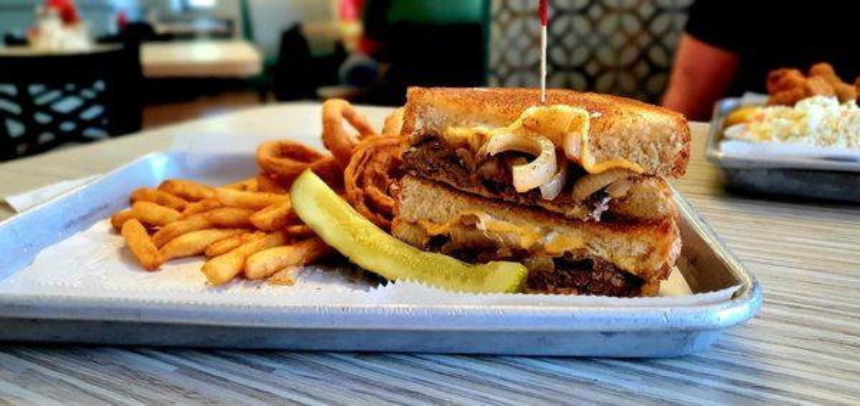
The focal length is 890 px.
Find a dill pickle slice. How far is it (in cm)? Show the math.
Position in the image: (393, 248)
Opposite edges: (293, 203), (513, 291)
Span in pixels = √((513 − 293)² + (291 − 203)²) = 237 px
Actual span ≈ 10.0 cm
Distance from the camera = focal length × actual span ÷ span in pixels = 890 × 10.0 ÷ 237 = 37.6 cm
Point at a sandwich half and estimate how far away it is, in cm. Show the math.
Position in the image: (543, 185)
Opposite edges: (403, 157), (675, 211)
Span in pixels = √((675 − 403)² + (211 − 157)²) = 277 px
Actual span ≈ 11.3 cm
Distance from the camera = focal length × actual span ÷ span in pixels = 890 × 11.3 ÷ 277 = 36.3 cm
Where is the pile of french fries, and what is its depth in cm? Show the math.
Position in the image: (220, 228)
Opposite edges: (113, 217), (331, 251)
Span in pixels = √((331 − 113)² + (251 − 217)²) = 221 px
Actual span ≈ 10.2 cm
Distance from the camera = focal length × actual span ÷ span in pixels = 890 × 10.2 ÷ 221 = 41.1 cm
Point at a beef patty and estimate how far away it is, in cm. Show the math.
Position in the image: (492, 178)
Opposite edges: (404, 152), (604, 211)
Span in pixels = √((604 − 404)² + (211 − 152)²) = 209 px
Actual span ≈ 8.6 cm
Distance from the camera = focal length × actual span ÷ span in pixels = 890 × 8.6 ÷ 209 = 36.6 cm
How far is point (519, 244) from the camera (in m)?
0.362
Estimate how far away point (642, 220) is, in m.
0.360
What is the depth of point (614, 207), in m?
0.362
